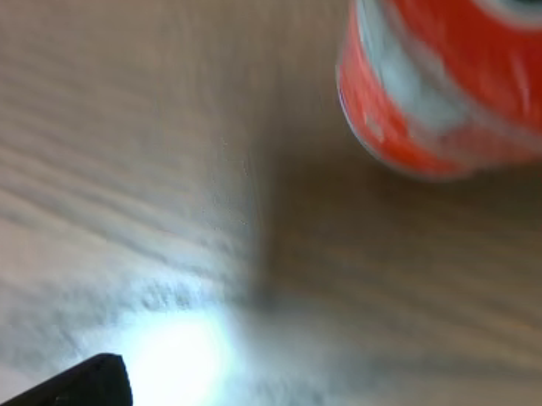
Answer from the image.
(1) I'd like the distance from the camera to the spot at pixel 173,293. Round it.
Solution: I'd say 17 cm.
(2) I need the actual distance from the spot at pixel 173,293 to the spot at pixel 411,372, not the on-screen one. Round it.
Solution: My estimate is 9 cm.
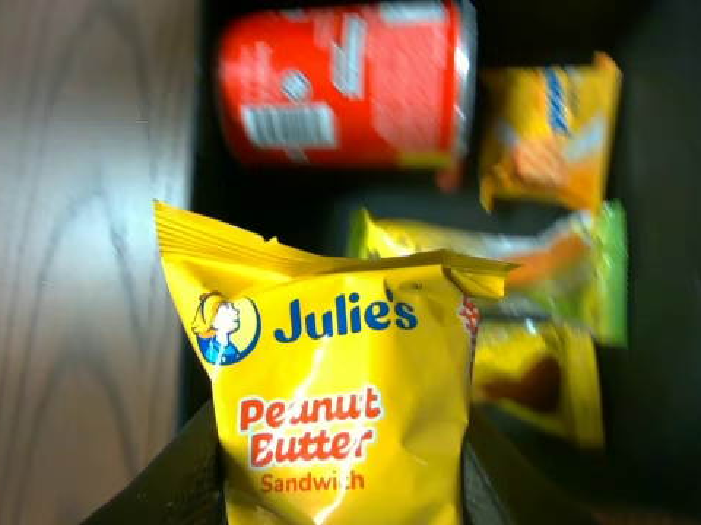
(3) I'd like the distance from the camera to the spot at pixel 487,204. Round it.
Solution: I'd say 22 cm.
(4) I need the actual distance from the spot at pixel 627,308 to the spot at pixel 422,323, not the on-screen one. Round it.
Solution: My estimate is 17 cm.
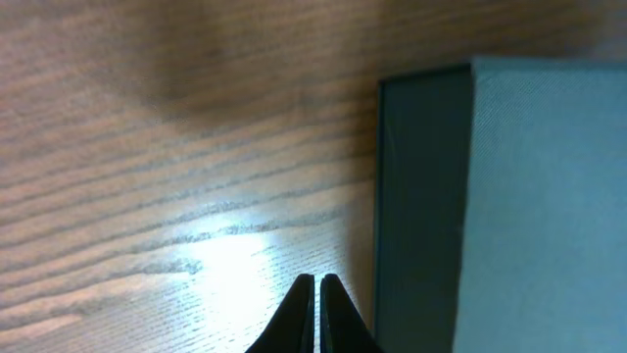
(5) I'd like the distance from the camera to the spot at pixel 265,103. Round it.
Solution: I'd say 17 cm.
(6) I need the actual distance from the spot at pixel 265,103 to the spot at pixel 540,287, not the on-screen one. Round it.
Solution: My estimate is 16 cm.
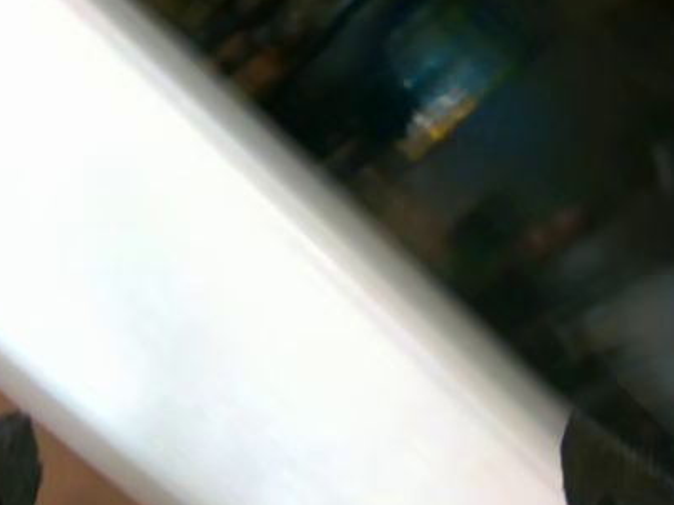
(7) I'd like the distance from the camera to the spot at pixel 5,17. Round it.
Solution: I'd say 49 cm.
(8) I need the actual distance from the spot at pixel 342,377 to the spot at pixel 231,129, not the on-screen one. Round it.
Solution: My estimate is 28 cm.
